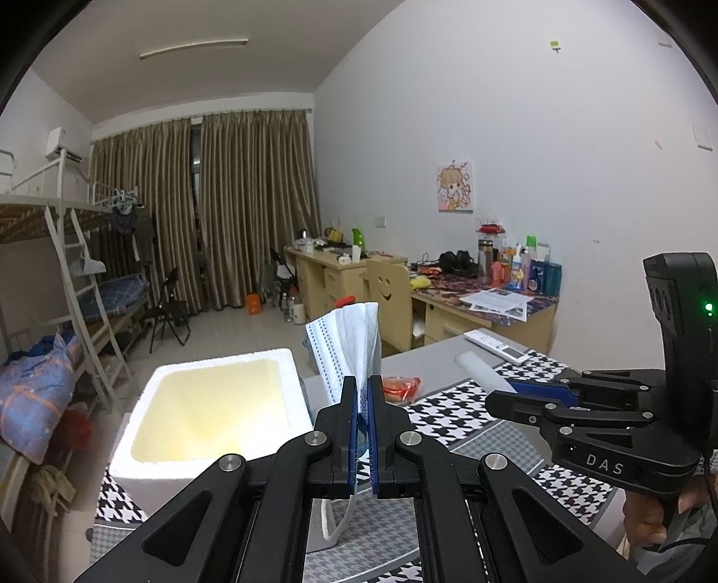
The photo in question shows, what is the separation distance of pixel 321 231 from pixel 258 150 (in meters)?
1.498

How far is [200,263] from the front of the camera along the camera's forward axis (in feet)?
10.855

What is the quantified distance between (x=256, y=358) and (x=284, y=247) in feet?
11.807

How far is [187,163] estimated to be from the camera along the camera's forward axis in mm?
2703

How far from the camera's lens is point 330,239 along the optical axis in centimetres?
303.3

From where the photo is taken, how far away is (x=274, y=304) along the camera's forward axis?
3508mm

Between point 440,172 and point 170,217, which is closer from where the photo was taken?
point 440,172

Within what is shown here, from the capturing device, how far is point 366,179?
2.412m

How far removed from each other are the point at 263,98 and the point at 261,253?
2.322 metres

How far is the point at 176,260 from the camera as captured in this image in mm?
2994

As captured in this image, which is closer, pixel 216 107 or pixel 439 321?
pixel 439 321

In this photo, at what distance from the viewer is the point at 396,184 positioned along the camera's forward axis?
6.676ft

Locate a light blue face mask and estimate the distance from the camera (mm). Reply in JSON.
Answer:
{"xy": [348, 345], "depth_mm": 138}

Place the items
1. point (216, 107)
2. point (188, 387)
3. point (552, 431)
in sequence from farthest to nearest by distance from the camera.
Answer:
point (216, 107)
point (188, 387)
point (552, 431)

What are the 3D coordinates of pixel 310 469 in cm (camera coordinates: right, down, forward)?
(-1.5, 4.6, 7.1)

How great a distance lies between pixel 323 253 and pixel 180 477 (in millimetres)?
2582

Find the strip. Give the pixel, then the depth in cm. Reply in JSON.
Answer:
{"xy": [475, 369], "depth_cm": 17.9}

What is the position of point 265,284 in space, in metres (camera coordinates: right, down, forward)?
(-1.216, -0.358, 3.370)

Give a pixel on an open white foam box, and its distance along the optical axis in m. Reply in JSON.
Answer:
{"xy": [221, 363], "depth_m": 0.283}

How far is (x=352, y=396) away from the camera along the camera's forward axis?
0.105 meters
